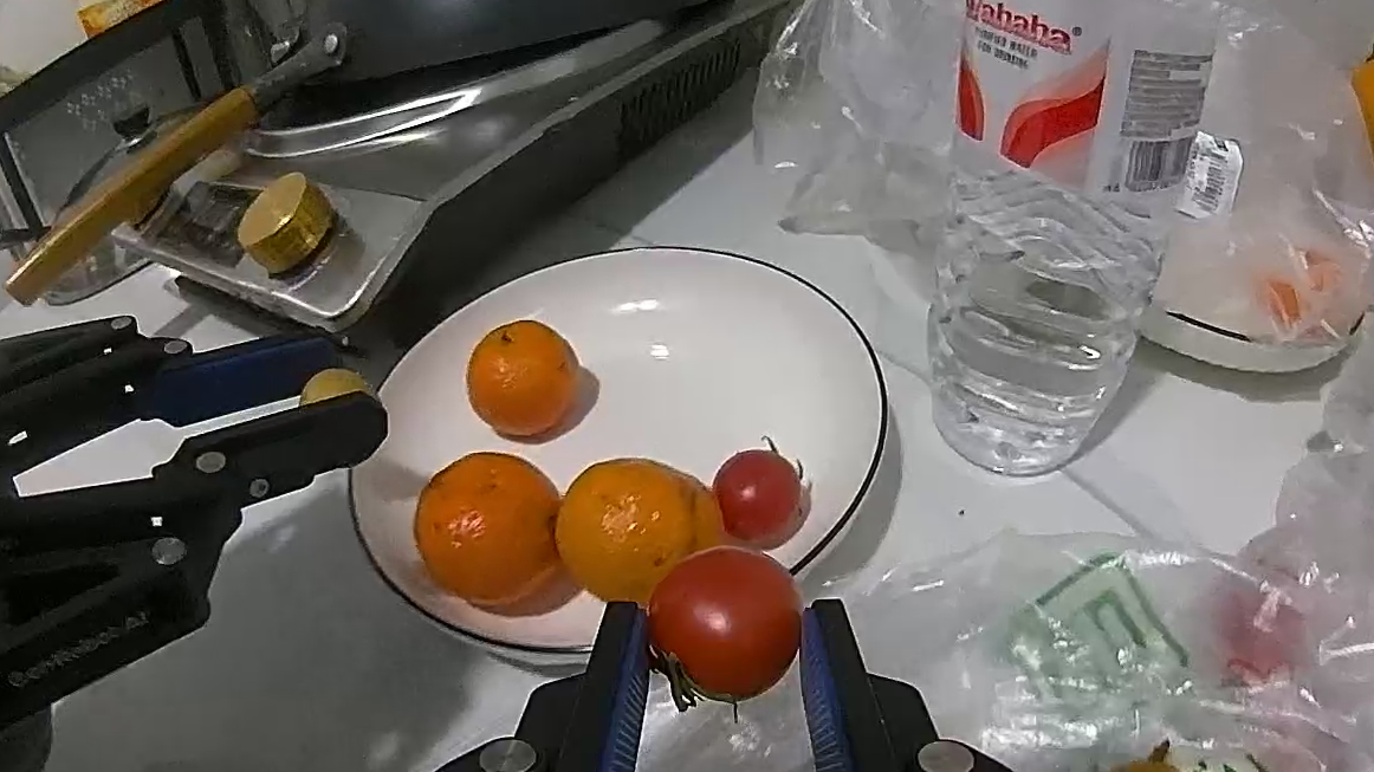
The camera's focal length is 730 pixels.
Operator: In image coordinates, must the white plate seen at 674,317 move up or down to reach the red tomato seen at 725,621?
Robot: Down
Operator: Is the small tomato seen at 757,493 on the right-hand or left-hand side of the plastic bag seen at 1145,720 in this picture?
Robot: Left
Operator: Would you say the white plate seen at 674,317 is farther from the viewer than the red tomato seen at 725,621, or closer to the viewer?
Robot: Farther
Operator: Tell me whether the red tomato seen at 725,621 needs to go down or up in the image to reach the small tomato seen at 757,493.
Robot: Up
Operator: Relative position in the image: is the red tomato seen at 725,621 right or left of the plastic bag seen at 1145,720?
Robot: Left
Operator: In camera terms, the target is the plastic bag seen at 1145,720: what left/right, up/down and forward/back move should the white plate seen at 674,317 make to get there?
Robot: 13.0 cm to the right, 12.1 cm down and 12.8 cm back
